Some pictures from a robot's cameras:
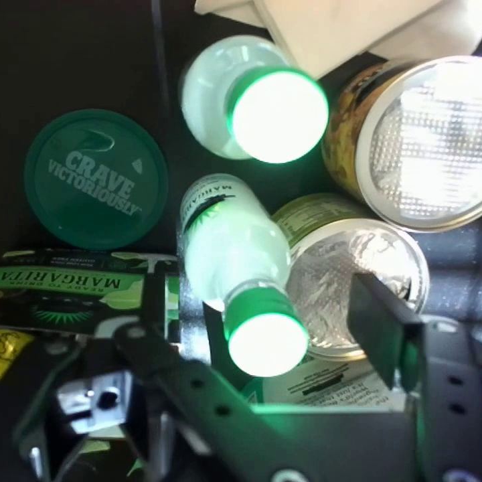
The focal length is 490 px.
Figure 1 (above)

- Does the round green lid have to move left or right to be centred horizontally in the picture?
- Right.
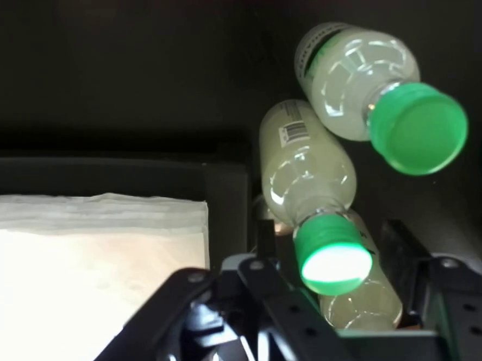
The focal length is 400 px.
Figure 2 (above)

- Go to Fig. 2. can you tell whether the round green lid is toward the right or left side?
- Right.
